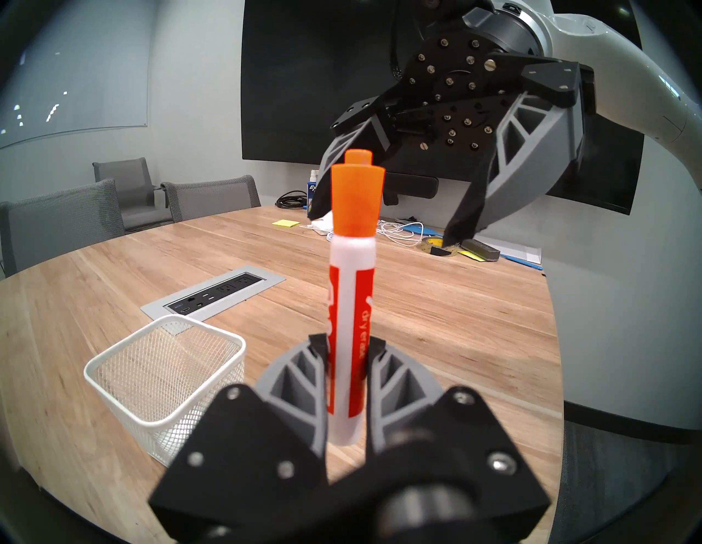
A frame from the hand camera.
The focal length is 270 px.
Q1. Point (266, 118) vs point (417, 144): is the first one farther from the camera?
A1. Yes

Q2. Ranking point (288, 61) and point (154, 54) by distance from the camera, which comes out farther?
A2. Point (154, 54)

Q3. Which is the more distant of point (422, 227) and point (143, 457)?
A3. Point (422, 227)

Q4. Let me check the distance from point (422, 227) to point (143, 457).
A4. 1.044 m

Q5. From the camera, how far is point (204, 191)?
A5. 1.041 m

